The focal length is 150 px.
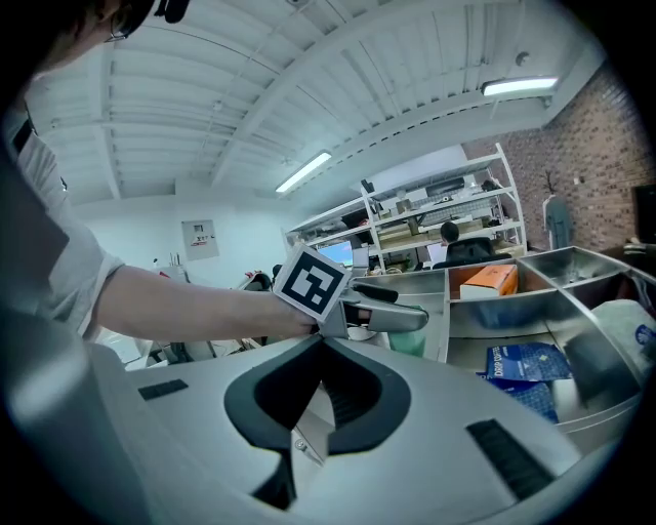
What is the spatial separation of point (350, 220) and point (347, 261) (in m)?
2.617

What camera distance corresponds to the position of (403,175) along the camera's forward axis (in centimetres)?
352.6

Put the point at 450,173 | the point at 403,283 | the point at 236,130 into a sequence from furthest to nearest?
the point at 450,173 > the point at 236,130 > the point at 403,283

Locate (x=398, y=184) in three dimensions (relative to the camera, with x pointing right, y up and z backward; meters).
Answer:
(1.014, 1.028, -1.866)

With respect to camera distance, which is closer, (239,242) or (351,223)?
(239,242)

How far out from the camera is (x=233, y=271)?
224.4 centimetres

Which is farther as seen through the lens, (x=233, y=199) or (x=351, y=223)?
(x=351, y=223)

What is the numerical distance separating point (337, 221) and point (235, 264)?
2930mm

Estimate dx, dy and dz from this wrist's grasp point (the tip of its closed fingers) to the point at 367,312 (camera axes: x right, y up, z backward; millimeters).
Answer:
(58, -9, -66)

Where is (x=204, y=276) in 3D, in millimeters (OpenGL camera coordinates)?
(-1684, -237, -1871)

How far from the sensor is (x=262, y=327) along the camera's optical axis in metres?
0.180

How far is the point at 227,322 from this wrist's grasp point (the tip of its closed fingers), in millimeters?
129

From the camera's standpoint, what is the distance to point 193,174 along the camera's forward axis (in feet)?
5.773

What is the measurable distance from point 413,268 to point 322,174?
8.377 feet

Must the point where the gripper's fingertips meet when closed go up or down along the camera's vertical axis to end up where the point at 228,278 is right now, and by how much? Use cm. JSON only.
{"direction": "down", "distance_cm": 23.6}

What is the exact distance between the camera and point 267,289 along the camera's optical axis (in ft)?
4.210

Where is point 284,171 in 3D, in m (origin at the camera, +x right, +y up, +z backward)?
(-0.749, 1.682, -2.687)

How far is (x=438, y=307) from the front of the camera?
34.7 cm

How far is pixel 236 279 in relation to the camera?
2.265 meters

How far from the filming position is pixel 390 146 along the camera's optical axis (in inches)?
87.80

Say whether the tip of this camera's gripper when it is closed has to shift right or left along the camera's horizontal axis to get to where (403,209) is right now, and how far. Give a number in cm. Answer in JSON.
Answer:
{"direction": "right", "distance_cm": 115.6}

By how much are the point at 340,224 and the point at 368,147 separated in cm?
226.7

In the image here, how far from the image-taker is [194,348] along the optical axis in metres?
1.501

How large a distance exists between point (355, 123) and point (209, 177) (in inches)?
94.50

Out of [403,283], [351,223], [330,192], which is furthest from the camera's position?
[351,223]

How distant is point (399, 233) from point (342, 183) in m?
1.686

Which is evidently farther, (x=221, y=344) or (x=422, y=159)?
(x=422, y=159)
